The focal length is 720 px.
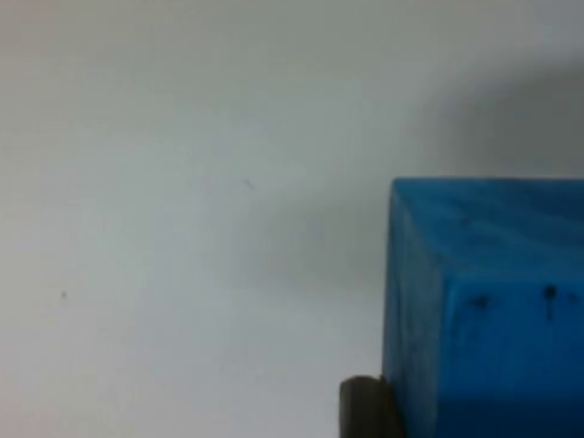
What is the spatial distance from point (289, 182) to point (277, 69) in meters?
0.024

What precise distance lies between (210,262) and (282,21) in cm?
5.4

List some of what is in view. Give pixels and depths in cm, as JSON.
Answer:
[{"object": "blue cube", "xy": [522, 333], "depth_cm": 8.1}]

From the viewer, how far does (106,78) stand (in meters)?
0.149

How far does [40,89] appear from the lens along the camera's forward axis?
5.92 inches

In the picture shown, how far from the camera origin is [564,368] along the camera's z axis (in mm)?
82

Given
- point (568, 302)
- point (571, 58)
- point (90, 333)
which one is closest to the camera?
point (568, 302)

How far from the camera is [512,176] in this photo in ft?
0.496

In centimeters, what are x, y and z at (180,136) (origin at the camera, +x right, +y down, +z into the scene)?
(-2.3, -1.7, 15.2)

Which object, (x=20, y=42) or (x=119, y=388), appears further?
(x=119, y=388)

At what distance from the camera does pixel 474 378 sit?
0.083 meters

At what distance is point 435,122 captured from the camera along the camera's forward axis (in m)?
0.149

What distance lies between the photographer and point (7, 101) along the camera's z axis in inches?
5.96

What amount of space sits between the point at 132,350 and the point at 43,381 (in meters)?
0.024

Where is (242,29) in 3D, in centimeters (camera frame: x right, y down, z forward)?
(-1.0, -3.8, 14.5)

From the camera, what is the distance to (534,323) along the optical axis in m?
0.081

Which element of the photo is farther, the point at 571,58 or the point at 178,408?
the point at 178,408
